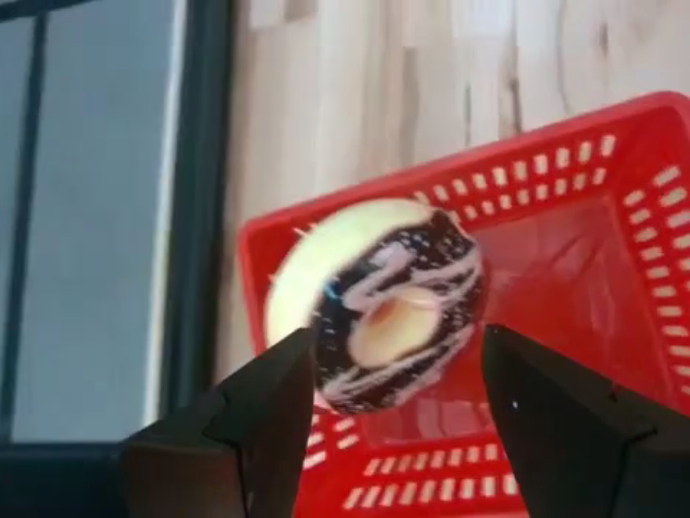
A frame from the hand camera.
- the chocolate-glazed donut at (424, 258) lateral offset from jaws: right by 1.0cm
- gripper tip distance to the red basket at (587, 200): 12.1cm
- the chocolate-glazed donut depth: 15.3cm
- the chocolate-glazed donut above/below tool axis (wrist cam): up by 0.5cm
